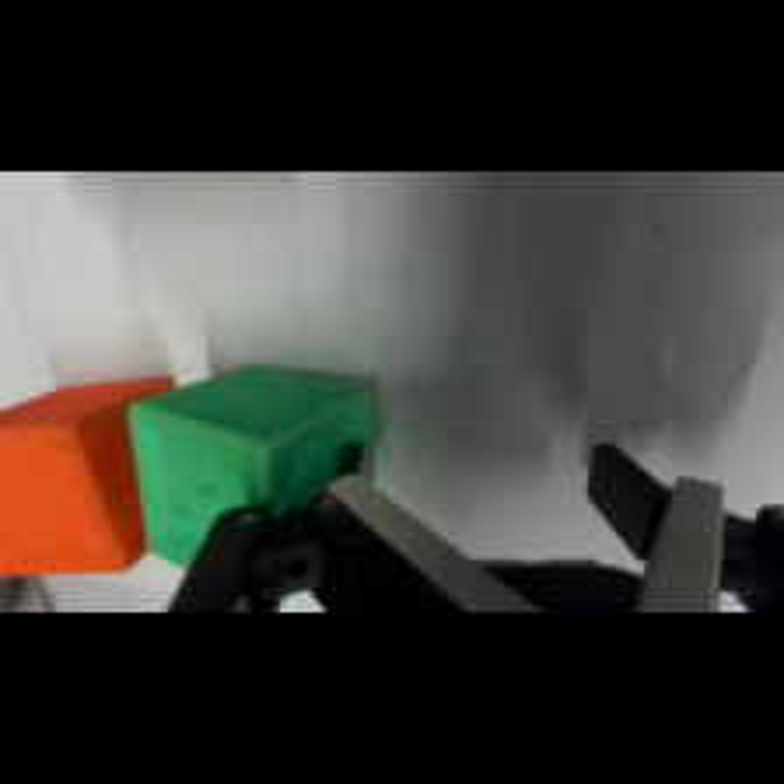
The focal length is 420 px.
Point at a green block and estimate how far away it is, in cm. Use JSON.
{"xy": [271, 439], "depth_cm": 10.9}
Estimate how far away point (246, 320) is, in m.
0.16
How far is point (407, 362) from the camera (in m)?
0.16
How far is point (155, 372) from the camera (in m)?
0.17
